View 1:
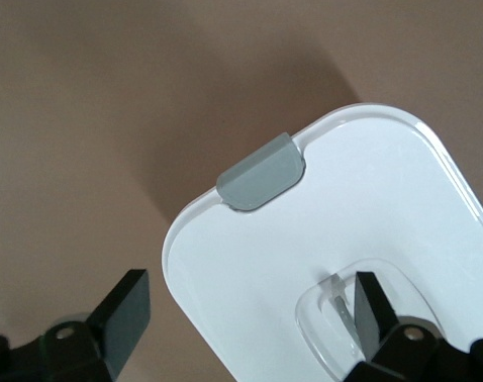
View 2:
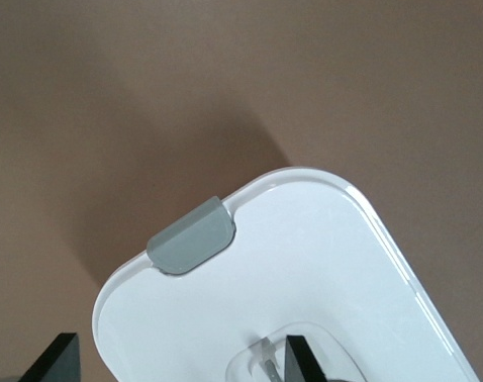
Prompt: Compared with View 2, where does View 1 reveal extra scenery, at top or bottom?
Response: Bottom.

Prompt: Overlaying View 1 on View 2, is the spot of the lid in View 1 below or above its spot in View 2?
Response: Above.

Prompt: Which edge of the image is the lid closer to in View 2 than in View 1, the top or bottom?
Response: Bottom.

